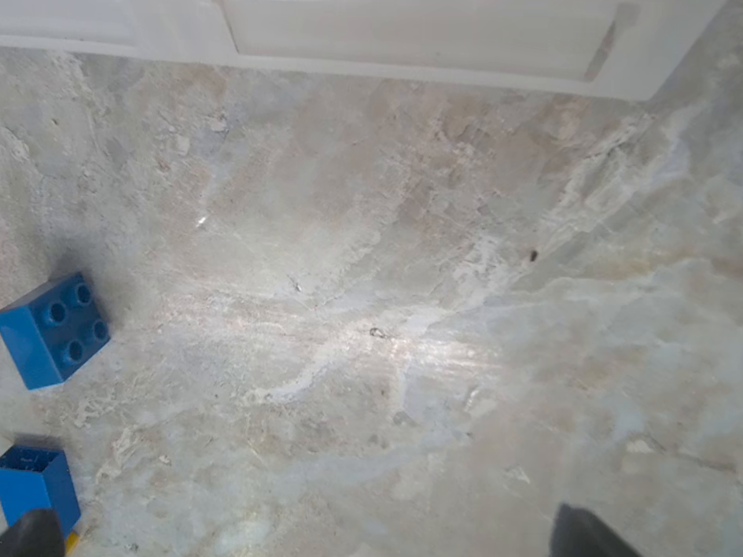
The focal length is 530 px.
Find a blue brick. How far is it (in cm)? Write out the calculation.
Pixel: (50, 326)
Opposite edges: (33, 290), (75, 370)
Apparent span = √((75 - 33)² + (370 - 290)²) = 90 px
Physical span ≈ 3.3 cm
Distance = focal length · physical span / apparent span = 530 · 3.3 / 90 = 19.4 cm
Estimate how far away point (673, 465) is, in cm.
18.6
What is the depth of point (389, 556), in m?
0.23
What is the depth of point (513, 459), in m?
0.20
